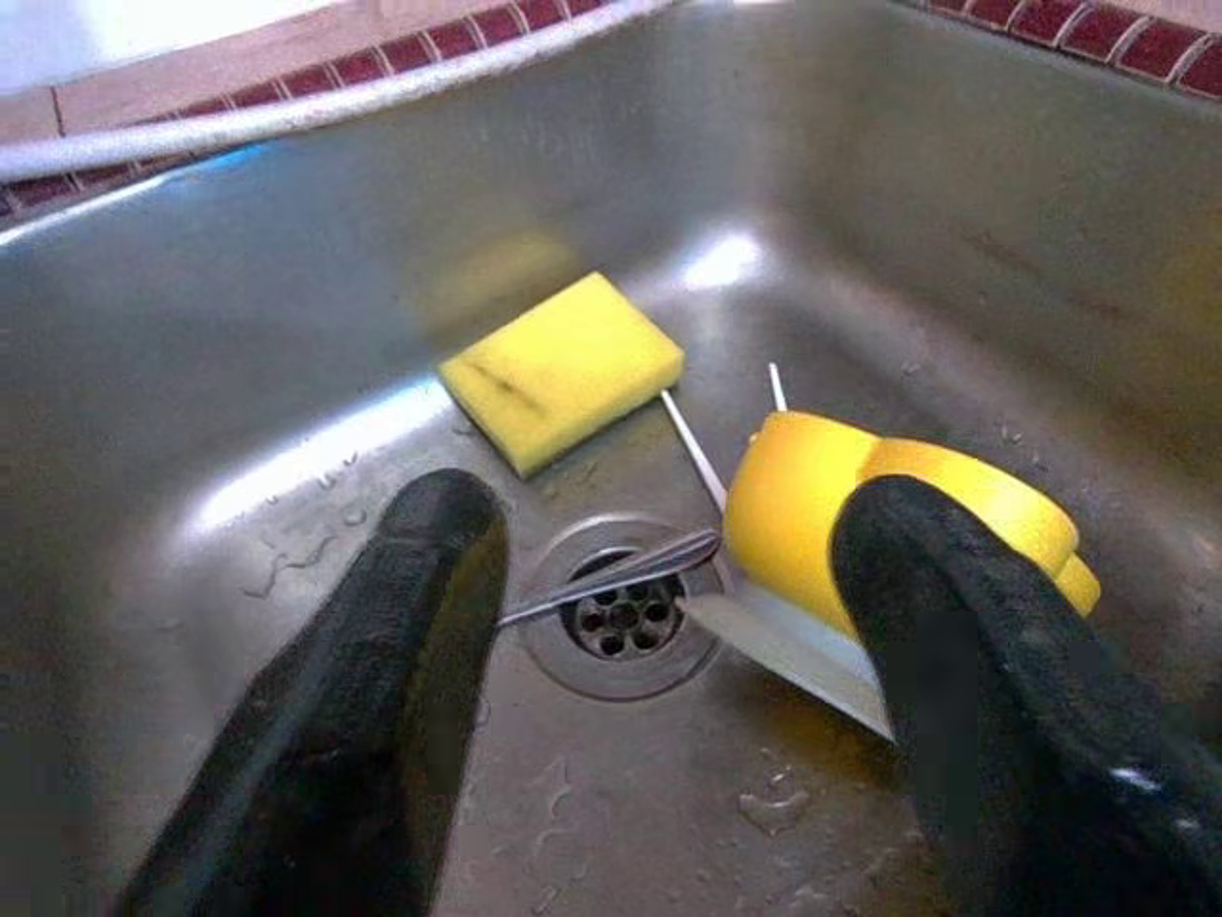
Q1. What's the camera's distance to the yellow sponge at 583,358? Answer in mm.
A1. 351 mm

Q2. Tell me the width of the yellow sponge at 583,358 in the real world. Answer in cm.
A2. 9.1 cm

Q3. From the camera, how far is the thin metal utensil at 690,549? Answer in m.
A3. 0.314 m

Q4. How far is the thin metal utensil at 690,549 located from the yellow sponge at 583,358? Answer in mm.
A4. 101 mm

